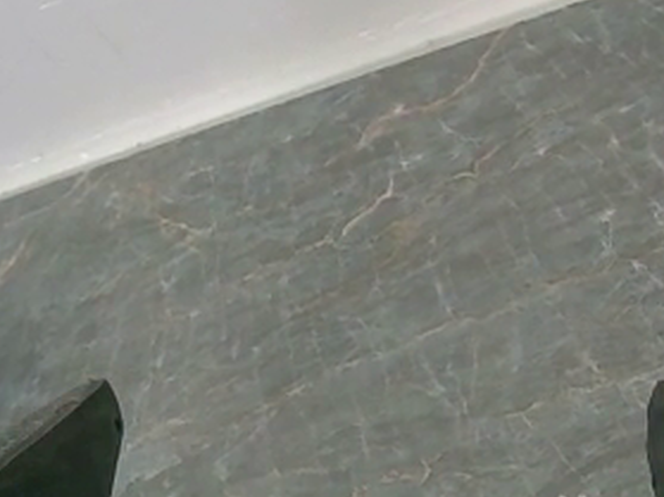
- camera distance difference the spot at pixel (x=158, y=205) vs the spot at pixel (x=429, y=224): 13.3 cm
- nearer the camera, the spot at pixel (x=355, y=417) or the spot at pixel (x=167, y=65): the spot at pixel (x=355, y=417)
- the spot at pixel (x=355, y=417) distance from the spot at pixel (x=636, y=362): 12.0 cm
- the spot at pixel (x=8, y=362) observed depth: 55.3 cm
- camera depth of the spot at pixel (x=636, y=362): 34.3 cm
